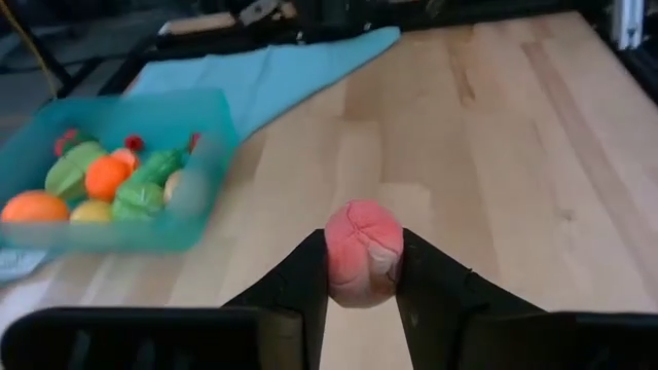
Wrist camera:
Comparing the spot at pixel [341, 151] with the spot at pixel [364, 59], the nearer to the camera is the spot at pixel [341, 151].
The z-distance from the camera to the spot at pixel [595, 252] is 255 mm.
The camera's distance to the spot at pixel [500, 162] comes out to 325 mm.
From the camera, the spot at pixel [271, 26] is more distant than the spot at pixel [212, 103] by 174 mm.
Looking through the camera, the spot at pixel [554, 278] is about 249 mm away.
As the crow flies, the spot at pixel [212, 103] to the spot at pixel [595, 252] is 406 mm.
